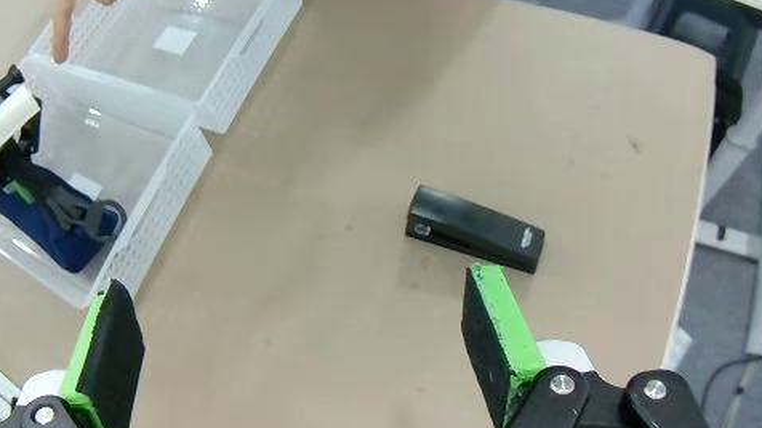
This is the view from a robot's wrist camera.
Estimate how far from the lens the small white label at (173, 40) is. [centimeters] 68.1 cm.
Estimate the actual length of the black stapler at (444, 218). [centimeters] 11.0 cm.
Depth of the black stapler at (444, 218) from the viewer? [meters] 0.457 m.
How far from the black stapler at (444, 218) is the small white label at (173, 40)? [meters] 0.414 m.
